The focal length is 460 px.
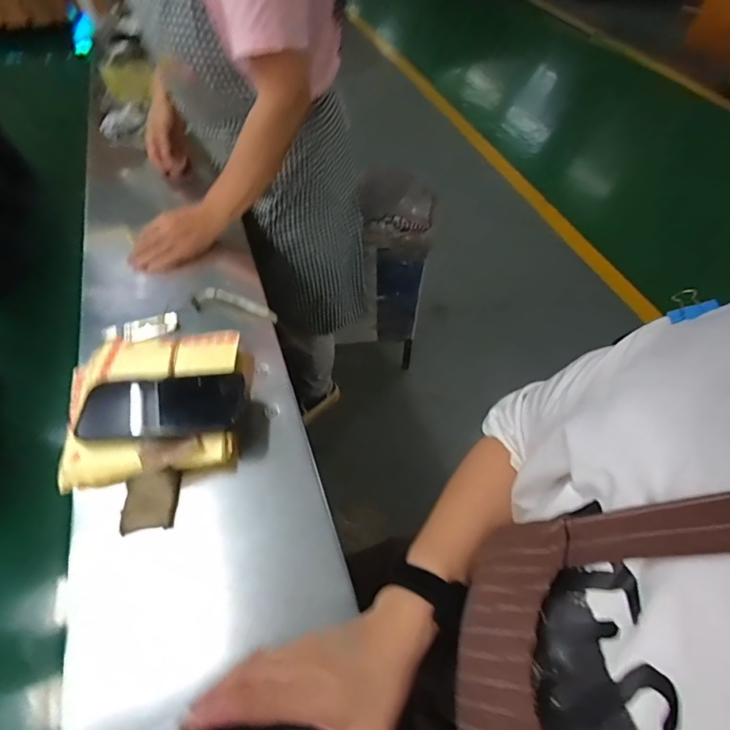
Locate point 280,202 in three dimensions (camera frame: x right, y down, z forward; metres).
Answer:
(-0.152, -0.294, 0.824)

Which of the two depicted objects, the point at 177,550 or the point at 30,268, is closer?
the point at 30,268

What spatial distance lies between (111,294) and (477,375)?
115.0 centimetres

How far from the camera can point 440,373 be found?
1.60 m

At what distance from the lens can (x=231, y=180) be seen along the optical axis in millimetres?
651

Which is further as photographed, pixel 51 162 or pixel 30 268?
pixel 51 162

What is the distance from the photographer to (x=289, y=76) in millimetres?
505

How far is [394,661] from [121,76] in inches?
44.02

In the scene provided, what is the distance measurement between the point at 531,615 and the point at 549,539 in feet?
0.14

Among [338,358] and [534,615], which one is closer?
[534,615]

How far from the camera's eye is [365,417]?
1500 mm

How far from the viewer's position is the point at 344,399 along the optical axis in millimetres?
1488

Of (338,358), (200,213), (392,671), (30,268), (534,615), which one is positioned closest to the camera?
(534,615)

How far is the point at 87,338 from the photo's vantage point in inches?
42.05

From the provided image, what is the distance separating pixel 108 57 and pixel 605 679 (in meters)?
1.19

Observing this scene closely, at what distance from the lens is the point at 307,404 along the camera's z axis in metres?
1.35

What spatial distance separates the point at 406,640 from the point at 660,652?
185 millimetres

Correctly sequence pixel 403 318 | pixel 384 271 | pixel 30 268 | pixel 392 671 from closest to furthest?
pixel 392 671, pixel 30 268, pixel 384 271, pixel 403 318

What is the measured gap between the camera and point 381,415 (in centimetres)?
151.5

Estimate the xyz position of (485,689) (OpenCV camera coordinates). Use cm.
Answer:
(6.6, 17.8, 25.0)

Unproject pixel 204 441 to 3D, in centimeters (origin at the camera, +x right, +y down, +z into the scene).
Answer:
(-16.8, 8.0, 47.8)

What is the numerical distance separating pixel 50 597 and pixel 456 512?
1.565ft

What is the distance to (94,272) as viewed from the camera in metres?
1.07
